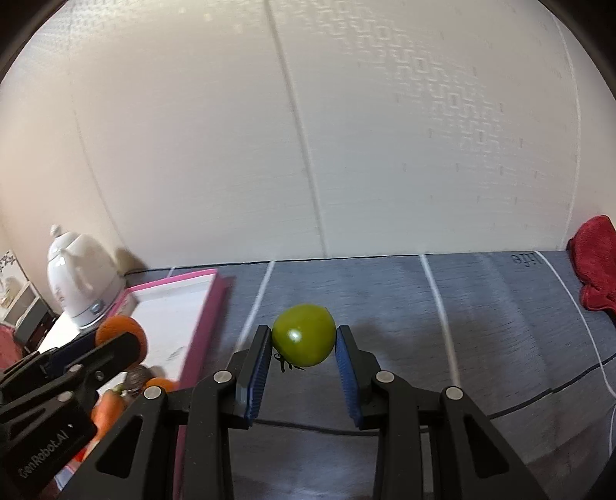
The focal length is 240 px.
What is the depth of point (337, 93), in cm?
20.0
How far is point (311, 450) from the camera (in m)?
0.132
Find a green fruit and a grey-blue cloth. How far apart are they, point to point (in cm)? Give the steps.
Green fruit: pixel (304, 330), depth ≈ 10.3 cm
Grey-blue cloth: pixel (311, 447), depth ≈ 13.4 cm
Offset across the image ≈ 10.0 cm
Depth offset = 13.4 − 10.3 = 3.1 cm
Distance = √(offset across the image² + depth offset²) = √(10.0² + 3.1²) = 10.5 cm
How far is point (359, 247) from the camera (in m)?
0.308
